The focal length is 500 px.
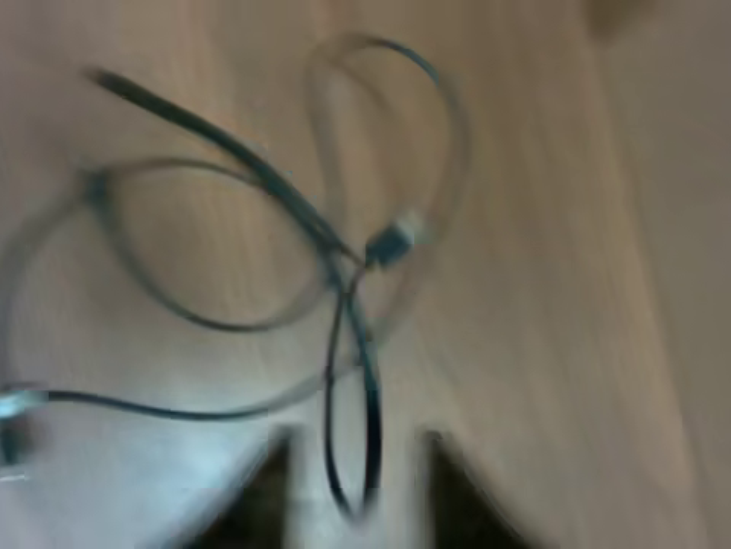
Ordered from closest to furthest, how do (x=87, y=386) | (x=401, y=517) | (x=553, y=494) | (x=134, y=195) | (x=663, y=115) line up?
(x=87, y=386) → (x=134, y=195) → (x=401, y=517) → (x=553, y=494) → (x=663, y=115)

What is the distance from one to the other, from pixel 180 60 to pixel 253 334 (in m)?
0.191

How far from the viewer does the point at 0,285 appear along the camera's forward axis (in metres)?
0.280

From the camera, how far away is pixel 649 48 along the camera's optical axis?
1.505ft

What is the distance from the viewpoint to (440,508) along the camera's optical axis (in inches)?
2.66

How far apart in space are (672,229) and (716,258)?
0.047 m

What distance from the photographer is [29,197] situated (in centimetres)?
29.0

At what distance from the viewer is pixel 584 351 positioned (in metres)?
0.449

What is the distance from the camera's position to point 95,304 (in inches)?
11.73

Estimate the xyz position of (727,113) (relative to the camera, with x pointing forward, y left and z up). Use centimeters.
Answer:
(41.2, -30.5, 13.5)

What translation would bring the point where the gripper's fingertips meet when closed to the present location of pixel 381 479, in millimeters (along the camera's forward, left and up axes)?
(264, -12, -115)

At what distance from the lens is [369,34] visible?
0.392m

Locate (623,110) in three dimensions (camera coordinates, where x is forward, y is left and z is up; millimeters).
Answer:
(492, -259, 164)

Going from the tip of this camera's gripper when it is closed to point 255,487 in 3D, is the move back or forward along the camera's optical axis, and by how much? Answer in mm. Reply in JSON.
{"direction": "back", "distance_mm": 27}

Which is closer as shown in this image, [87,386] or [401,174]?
[87,386]

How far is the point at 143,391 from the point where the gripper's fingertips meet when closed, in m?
0.252

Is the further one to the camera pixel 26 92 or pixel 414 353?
pixel 414 353

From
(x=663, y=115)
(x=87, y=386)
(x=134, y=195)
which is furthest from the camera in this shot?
(x=663, y=115)

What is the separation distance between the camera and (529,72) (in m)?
0.456

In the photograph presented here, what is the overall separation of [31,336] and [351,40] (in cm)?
30.1

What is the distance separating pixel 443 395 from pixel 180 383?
195 mm

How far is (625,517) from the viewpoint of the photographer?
1.471ft

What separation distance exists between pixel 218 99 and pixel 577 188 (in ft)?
1.080

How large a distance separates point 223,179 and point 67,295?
0.391 ft

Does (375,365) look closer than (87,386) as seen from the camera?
No

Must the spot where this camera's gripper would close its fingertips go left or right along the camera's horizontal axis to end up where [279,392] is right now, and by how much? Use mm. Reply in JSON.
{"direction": "left", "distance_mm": 58}

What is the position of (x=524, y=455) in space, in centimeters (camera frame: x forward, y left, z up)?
(41.1, -13.3, -15.1)
